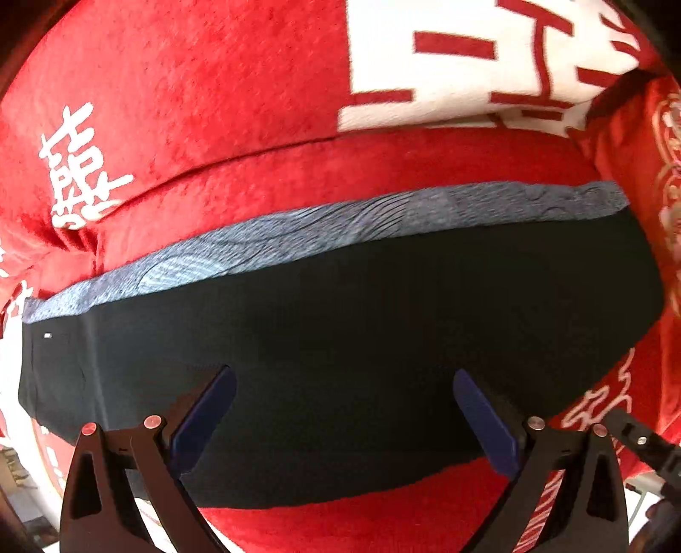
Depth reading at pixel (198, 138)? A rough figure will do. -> 159 millimeters
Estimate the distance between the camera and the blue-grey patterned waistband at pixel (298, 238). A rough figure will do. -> 173 millimeters
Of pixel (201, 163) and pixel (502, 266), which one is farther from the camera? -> pixel (201, 163)
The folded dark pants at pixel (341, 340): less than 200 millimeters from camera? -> yes
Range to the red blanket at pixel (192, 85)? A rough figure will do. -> 123 millimeters
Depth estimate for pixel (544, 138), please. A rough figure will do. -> 193 millimeters
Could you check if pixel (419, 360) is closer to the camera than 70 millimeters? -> no
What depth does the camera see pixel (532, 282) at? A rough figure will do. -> 151 millimeters
